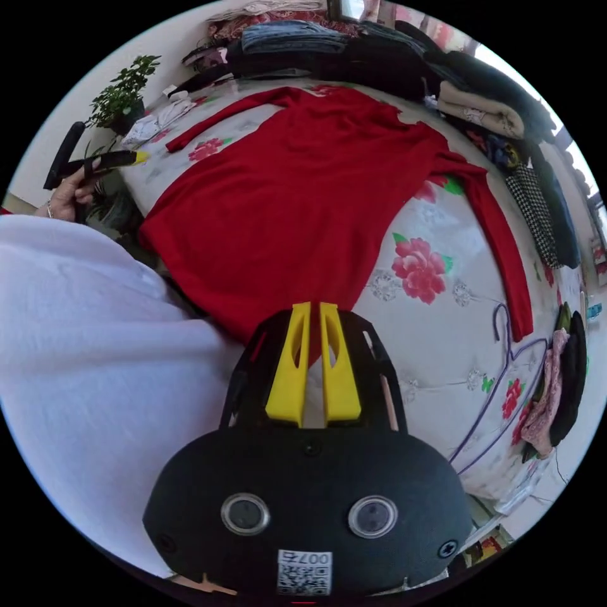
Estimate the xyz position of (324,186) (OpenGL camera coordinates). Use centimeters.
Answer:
(2.7, 16.8, -20.8)

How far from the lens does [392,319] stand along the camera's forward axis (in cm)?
18.7

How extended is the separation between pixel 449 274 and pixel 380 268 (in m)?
0.108

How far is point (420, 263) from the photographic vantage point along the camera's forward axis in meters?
0.194

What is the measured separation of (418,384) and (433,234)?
0.201 m

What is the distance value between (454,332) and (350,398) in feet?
0.697

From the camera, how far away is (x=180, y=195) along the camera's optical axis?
0.212m

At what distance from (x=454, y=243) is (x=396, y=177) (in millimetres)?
132

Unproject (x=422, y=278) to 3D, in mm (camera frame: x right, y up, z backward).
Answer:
(146, 39, -192)

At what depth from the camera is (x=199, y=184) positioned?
21.1 cm

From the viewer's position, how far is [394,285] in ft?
0.629

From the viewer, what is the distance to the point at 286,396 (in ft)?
0.215

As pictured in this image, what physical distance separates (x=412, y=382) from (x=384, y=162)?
318 mm

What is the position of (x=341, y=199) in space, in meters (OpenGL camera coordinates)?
(0.048, 0.144, -0.204)

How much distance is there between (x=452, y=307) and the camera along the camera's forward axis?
186 mm

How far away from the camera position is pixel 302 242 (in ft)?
0.650

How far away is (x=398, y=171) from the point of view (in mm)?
204

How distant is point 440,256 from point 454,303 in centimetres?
6.6
